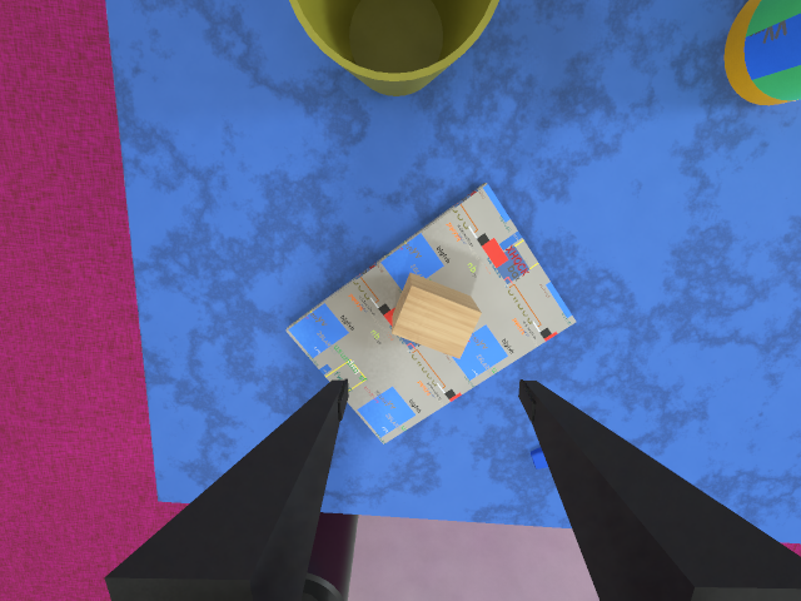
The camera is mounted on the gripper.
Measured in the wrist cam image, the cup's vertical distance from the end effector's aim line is seventeen centimetres up.
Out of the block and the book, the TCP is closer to the block.
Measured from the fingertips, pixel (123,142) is twenty-six centimetres away.
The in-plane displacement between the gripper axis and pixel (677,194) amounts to seventeen centimetres right and seven centimetres up.
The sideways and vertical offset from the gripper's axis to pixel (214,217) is fifteen centimetres left and six centimetres up.
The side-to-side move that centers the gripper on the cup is two centimetres left.
